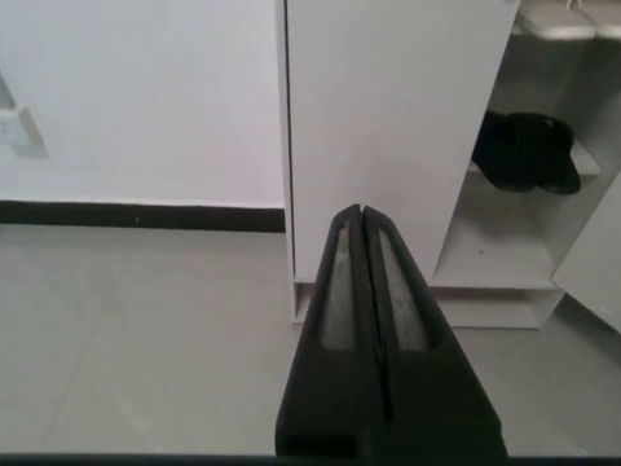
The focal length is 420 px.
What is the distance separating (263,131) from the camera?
34.11 inches

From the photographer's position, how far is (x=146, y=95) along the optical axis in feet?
2.71

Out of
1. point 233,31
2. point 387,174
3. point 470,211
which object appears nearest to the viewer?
point 387,174

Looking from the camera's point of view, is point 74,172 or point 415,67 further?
point 74,172

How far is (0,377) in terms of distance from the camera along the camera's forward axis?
2.598 ft

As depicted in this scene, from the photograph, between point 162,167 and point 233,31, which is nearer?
point 233,31

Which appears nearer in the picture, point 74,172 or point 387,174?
point 387,174

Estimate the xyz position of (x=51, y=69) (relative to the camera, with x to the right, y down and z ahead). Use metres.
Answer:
(-0.473, -0.299, 0.801)

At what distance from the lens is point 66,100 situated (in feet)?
2.76

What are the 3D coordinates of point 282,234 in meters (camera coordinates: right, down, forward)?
(-0.064, 0.004, 1.018)

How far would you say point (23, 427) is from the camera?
2.398 feet

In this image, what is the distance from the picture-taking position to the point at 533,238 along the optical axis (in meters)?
0.84

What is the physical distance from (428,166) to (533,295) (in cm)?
46.1

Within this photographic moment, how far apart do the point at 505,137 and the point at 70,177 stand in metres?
0.89

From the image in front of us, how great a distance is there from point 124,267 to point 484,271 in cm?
75.5

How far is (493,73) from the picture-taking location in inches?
19.39

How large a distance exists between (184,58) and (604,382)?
98.7 centimetres

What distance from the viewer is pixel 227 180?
0.95 meters

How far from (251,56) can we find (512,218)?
2.011 ft

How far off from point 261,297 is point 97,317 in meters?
0.33

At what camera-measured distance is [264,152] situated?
0.90 meters

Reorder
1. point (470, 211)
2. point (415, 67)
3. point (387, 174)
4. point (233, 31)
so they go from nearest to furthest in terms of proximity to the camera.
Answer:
point (415, 67), point (387, 174), point (233, 31), point (470, 211)

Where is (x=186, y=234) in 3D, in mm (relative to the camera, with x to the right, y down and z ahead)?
(-291, 4, 1026)
